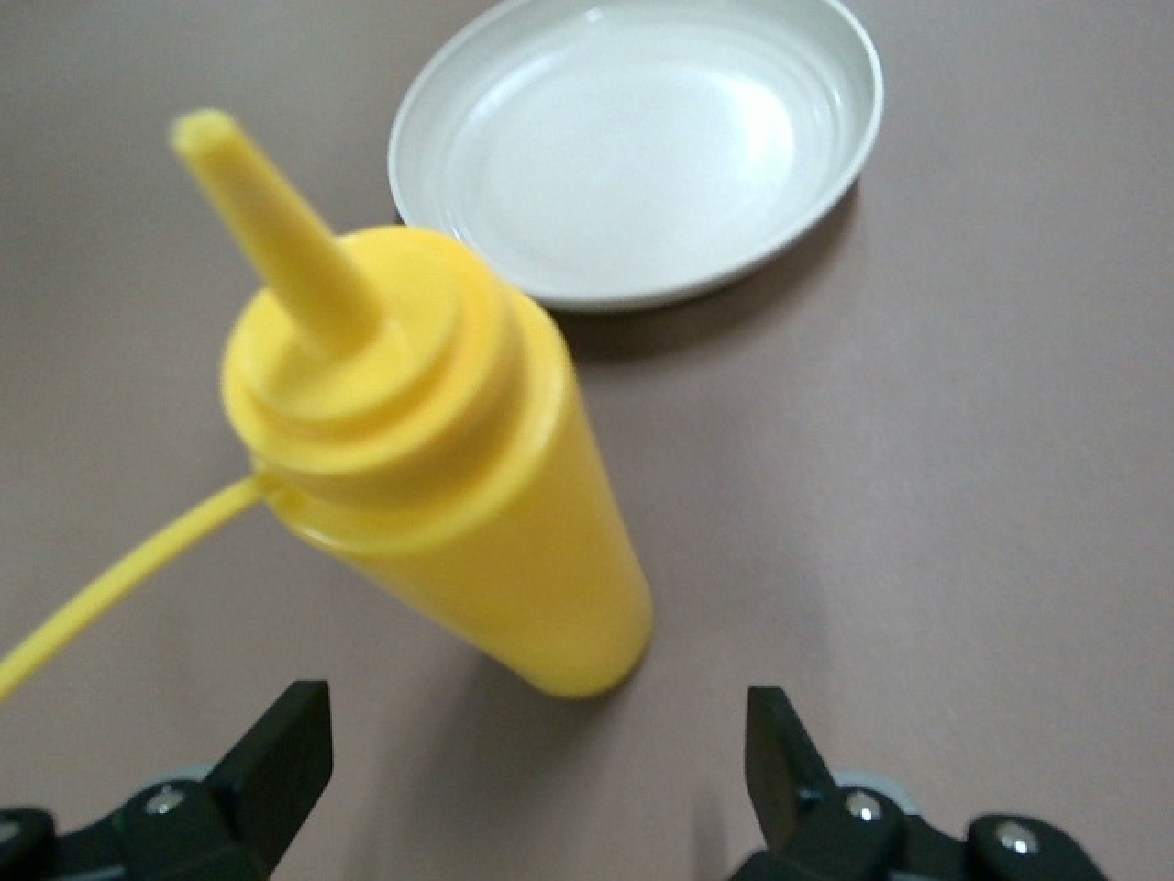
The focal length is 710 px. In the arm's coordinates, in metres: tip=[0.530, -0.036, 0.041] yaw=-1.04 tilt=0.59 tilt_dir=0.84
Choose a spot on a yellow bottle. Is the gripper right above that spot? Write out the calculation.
Yellow bottle: at (461, 516)
Spot straight below the gripper: (586, 716)
Offset right in the image ≈ 0.013 m (as if seen from straight overhead; perspective puts the point's pixel left of the landing spot)
Offset up in the image ≈ 0.013 m
Image right, in the arm's axes = (cos(yaw), sin(yaw)) = (cos(-1.04), sin(-1.04)) = (0.506, -0.862)
Image up, in the arm's axes = (-sin(yaw), cos(yaw)) = (0.862, 0.506)
Move = offset right · image right + offset up · image up = 0.013 · (0.506, -0.862) + 0.013 · (0.862, 0.506) = (0.018, -0.005) m
New position = tip + move = (0.530, -0.036) + (0.018, -0.005) = (0.548, -0.041) m
Distance to move = √(0.018² + (-0.005)²) = 0.019 m
Lined up (within 0.02 m)? 0.019 < 0.02, so yes
